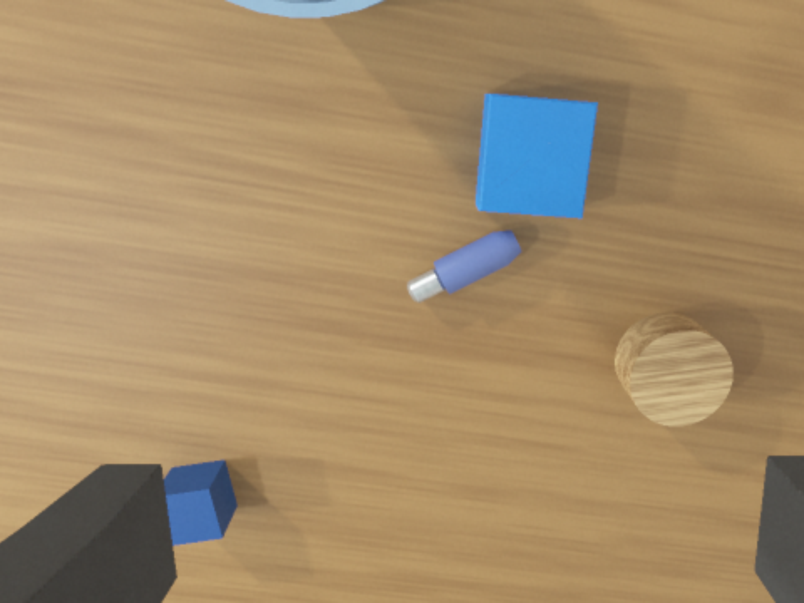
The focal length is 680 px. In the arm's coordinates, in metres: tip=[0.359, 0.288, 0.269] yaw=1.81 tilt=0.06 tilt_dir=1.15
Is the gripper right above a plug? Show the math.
Plug: at (466, 265)
Going straight down, the gripper lands at: (440, 251)
Offset right in the image ~ 0.010 m
Offset up in the image ~ -0.002 m
Image right, in the arm's axes = (cos(yaw), sin(yaw)) = (cos(1.81), sin(1.81)) = (-0.237, 0.972)
Image up, in the arm's axes = (-sin(yaw), cos(yaw)) = (-0.972, -0.237)
Move = offset right * image right + offset up * image up = 0.010 * (-0.237, 0.972) + (-0.002) * (-0.972, -0.237) = (0.000, 0.010) m
New position = tip + move = (0.359, 0.288) + (0.000, 0.010) = (0.359, 0.298) m
Distance to move = sqrt(0.000**2 + 0.010**2) = 0.010 m
Lined up (within 0.02 m)? 0.010 < 0.02, so yes
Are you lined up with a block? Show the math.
Block: at (535, 154)
Going straight down, the gripper lands at: (440, 251)
Offset right in the image ~ 0.034 m
Offset up in the image ~ 0.040 m
Image right, in the arm's axes = (cos(yaw), sin(yaw)) = (cos(1.81), sin(1.81)) = (-0.237, 0.972)
Image up, in the arm's axes = (-sin(yaw), cos(yaw)) = (-0.972, -0.237)
Move = offset right * image right + offset up * image up = 0.034 * (-0.237, 0.972) + 0.040 * (-0.972, -0.237) = (-0.047, 0.024) m
New position = tip + move = (0.359, 0.288) + (-0.047, 0.024) = (0.312, 0.312) m
Distance to move = sqrt((-0.047)**2 + 0.024**2) = 0.053 m
Lined up (within 0.02 m)? 0.053 >= 0.02, so no
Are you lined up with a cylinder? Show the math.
Cylinder: at (674, 369)
Going straight down, the gripper lands at: (440, 251)
Offset right in the image ~ 0.091 m
Offset up in the image ~ -0.044 m
Image right, in the arm's axes = (cos(yaw), sin(yaw)) = (cos(1.81), sin(1.81)) = (-0.237, 0.972)
Image up, in the arm's axes = (-sin(yaw), cos(yaw)) = (-0.972, -0.237)
Move = offset right * image right + offset up * image up = 0.091 * (-0.237, 0.972) + (-0.044) * (-0.972, -0.237) = (0.021, 0.099) m
New position = tip + move = (0.359, 0.288) + (0.021, 0.099) = (0.380, 0.387) m
Distance to move = sqrt(0.021**2 + 0.099**2) = 0.101 m
Lined up (within 0.02 m)? 0.101 >= 0.02, so no
